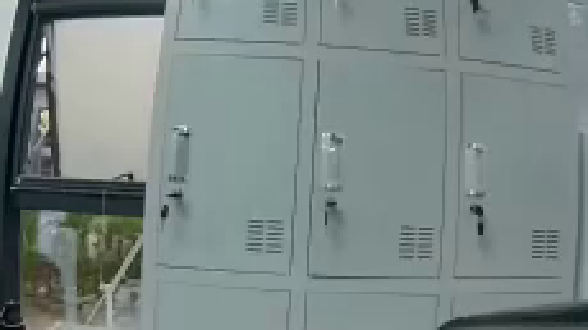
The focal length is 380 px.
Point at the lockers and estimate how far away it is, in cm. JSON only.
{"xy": [369, 144], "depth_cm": 73.3}
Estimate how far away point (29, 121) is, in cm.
143.7
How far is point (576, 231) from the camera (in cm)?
74.7
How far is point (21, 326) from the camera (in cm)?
129.0
